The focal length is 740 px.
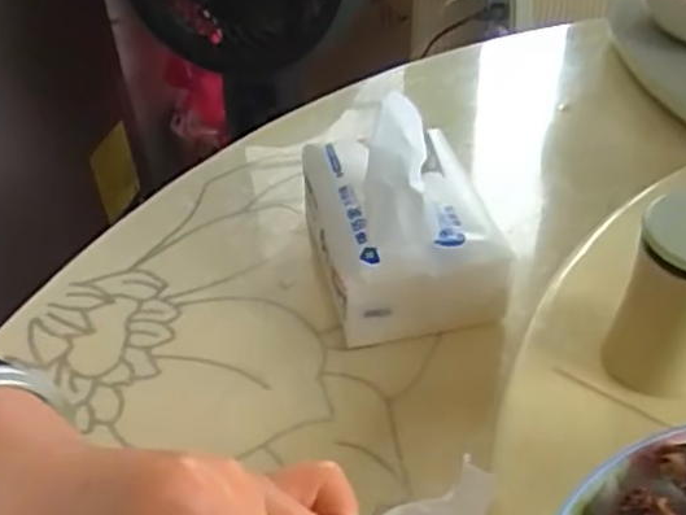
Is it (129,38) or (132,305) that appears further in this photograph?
(129,38)

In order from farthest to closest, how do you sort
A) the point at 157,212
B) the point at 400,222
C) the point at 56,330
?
the point at 157,212 → the point at 56,330 → the point at 400,222

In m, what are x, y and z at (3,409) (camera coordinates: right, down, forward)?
(-0.127, 0.057, 0.273)

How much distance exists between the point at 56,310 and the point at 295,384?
6.02 inches

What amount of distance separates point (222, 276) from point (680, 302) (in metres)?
0.26

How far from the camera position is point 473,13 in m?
0.91

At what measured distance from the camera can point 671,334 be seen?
1.038 feet

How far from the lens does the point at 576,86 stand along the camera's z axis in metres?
0.61

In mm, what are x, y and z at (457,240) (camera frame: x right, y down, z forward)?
(61, -8, 392)

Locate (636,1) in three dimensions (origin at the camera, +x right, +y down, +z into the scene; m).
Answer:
(0.247, -0.213, 0.637)

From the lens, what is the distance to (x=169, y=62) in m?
1.19

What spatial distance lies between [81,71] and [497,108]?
0.70 meters

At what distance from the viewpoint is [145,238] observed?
47.9cm

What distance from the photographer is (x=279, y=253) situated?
1.535ft

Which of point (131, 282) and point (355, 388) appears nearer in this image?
point (355, 388)

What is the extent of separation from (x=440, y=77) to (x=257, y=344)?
12.42 inches

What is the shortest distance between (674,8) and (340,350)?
39.0cm

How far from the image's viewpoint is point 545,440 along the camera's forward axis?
310 mm

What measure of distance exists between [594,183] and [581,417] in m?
0.24

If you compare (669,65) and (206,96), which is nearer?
(669,65)

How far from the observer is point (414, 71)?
0.64 meters

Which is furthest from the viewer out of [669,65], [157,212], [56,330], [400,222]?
[669,65]

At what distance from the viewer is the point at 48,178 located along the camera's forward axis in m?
1.23
